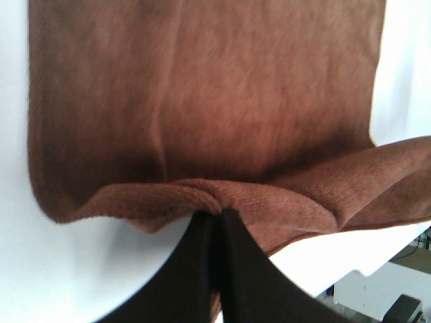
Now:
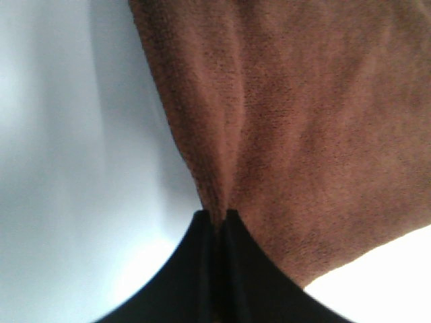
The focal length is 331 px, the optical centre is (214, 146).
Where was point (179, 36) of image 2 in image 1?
out of view
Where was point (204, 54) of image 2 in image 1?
out of view
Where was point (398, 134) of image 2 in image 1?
out of view
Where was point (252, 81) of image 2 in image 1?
out of view
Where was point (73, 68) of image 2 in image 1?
out of view
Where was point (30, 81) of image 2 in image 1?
out of view
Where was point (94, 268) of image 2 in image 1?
out of view
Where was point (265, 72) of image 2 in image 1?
out of view
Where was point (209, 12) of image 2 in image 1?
out of view
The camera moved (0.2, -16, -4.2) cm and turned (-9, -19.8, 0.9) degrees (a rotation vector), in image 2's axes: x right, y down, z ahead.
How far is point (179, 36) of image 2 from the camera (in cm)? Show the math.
Match in image 1: out of view, so can't triangulate
Depth by eye ≈ 12.9 cm
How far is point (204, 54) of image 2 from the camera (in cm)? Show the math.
Match in image 1: out of view, so can't triangulate
Depth by eye ≈ 13.6 cm
